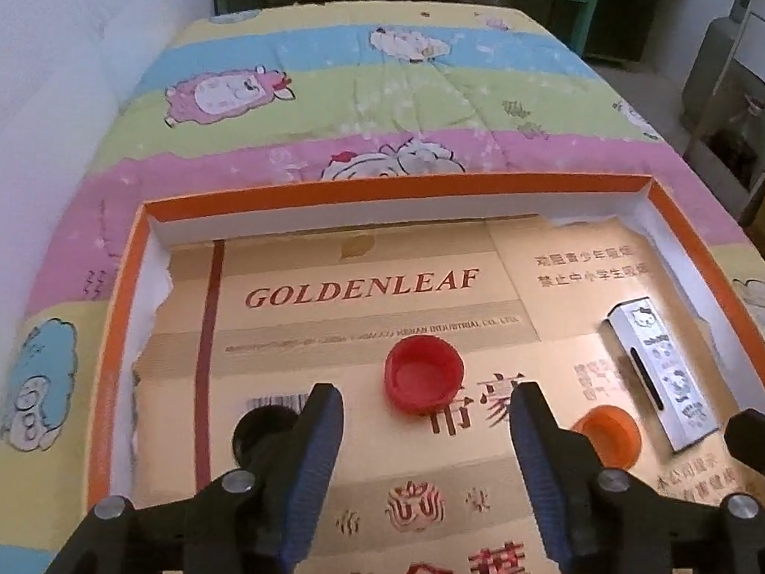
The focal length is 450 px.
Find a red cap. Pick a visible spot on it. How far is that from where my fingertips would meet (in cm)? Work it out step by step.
Where the fingertips would meet: at (428, 395), depth: about 13.1 cm
Red cap: at (424, 369), depth: about 17.5 cm
Ahead = object depth - fingertip depth = 17.5 - 13.1 = 4.4 cm
Right of the fingertips: about -0.1 cm
Down from the fingertips: about 0.1 cm
Total distance = sqrt(ahead^2 + right^2 + down^2) = sqrt(4.4^2 + (-0.1)^2 + 0.1^2) = 4.4 cm
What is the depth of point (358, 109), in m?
0.33
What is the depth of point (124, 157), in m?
0.27
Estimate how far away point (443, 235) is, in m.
0.24
